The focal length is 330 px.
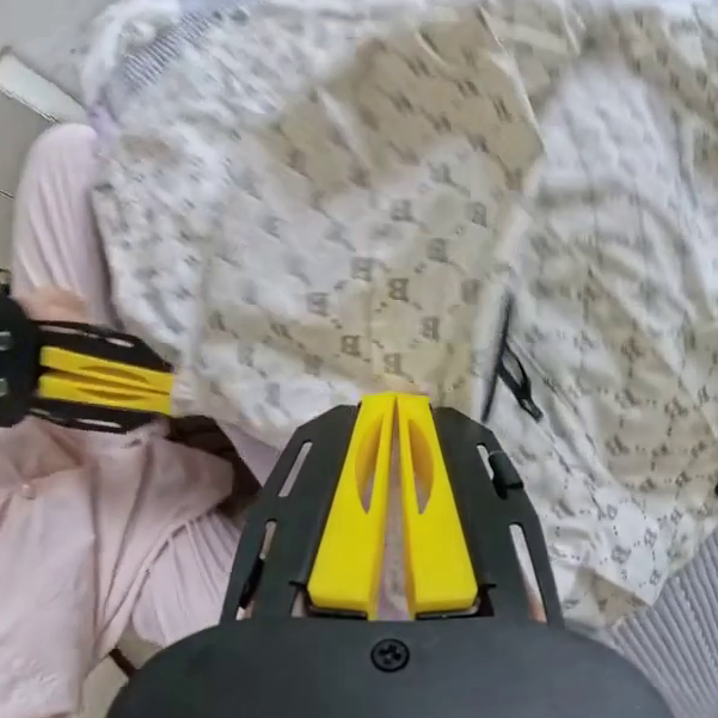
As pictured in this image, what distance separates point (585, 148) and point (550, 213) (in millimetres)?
60

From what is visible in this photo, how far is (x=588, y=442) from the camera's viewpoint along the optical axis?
167 mm

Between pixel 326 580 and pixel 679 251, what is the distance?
0.252 meters

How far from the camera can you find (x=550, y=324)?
17.3 cm

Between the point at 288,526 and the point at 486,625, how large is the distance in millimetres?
47

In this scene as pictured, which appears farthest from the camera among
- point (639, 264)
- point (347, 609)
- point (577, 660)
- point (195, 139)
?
point (195, 139)

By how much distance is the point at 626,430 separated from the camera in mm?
159

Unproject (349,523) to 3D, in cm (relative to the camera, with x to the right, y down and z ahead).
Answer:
(-0.3, 3.7, 7.0)

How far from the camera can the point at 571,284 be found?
169 mm

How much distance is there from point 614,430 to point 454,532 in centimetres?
16.4

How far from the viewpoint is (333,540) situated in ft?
0.216

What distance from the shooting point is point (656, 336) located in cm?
15.3

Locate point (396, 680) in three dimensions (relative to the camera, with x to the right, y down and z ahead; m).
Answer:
(0.004, 0.047, 0.035)

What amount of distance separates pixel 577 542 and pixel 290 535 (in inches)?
7.20

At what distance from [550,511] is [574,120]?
25.8 centimetres

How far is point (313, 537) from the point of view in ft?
0.219

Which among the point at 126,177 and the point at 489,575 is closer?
the point at 489,575

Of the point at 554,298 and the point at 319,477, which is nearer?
the point at 319,477

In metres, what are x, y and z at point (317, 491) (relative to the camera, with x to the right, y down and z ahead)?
(-0.011, 0.032, 0.078)

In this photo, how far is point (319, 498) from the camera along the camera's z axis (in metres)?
0.076

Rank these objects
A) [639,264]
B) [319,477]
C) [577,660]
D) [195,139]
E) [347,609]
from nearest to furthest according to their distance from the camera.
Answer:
[577,660]
[347,609]
[319,477]
[639,264]
[195,139]

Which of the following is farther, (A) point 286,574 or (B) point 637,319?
(B) point 637,319

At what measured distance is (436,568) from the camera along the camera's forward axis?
0.058 metres
